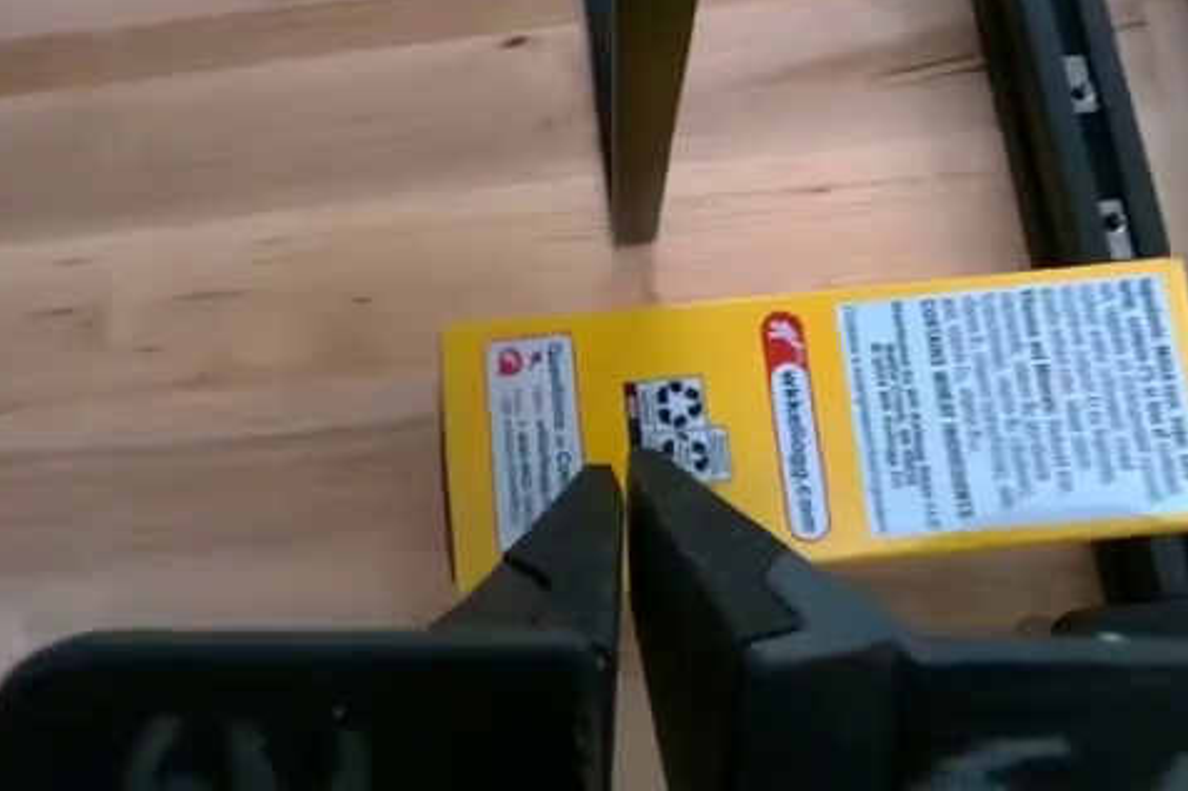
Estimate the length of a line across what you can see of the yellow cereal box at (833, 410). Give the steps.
Physical size ≈ 4.6 cm
Opposite edges: (824, 290), (846, 559)
Size in the image = sqrt((846 - 824)^2 + (559 - 290)^2) = 270 px
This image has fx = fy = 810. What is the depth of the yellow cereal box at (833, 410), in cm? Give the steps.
Depth = focal length * physical size / size in the image = 810 * 4.6 / 270 = 13.8 cm
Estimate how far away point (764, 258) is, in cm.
20.0
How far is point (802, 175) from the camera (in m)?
0.203
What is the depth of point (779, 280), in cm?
19.9
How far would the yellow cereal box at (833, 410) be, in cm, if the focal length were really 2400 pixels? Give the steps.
Depth = focal length * physical size / size in the image = 2400 * 4.6 / 270 = 40.9 cm
